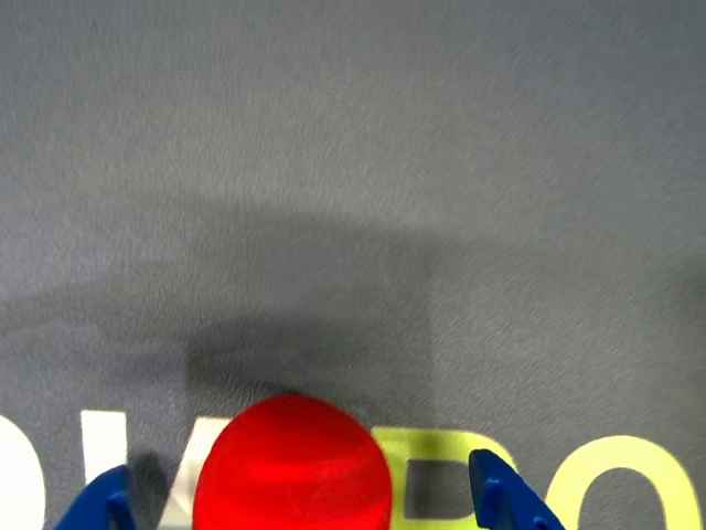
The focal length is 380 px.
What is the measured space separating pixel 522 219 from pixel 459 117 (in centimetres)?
3.6

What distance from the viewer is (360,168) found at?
11.0cm

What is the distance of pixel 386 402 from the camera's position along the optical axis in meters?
0.100

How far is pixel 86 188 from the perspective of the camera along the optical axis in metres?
0.099

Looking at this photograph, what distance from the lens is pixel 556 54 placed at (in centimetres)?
12.5

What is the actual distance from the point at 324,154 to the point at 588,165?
8.2 centimetres

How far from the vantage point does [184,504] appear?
0.296ft

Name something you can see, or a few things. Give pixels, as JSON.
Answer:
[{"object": "red ball", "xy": [292, 466]}]

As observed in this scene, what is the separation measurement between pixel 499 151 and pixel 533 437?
82mm

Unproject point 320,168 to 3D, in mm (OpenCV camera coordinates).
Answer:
(-9, -29, 108)

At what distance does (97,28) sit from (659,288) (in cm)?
18.1

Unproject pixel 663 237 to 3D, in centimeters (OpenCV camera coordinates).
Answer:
(9.7, -1.0, 11.9)

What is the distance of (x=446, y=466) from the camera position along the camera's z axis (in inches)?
3.91

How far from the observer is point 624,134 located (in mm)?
123

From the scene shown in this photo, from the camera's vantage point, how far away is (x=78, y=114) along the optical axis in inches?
4.01
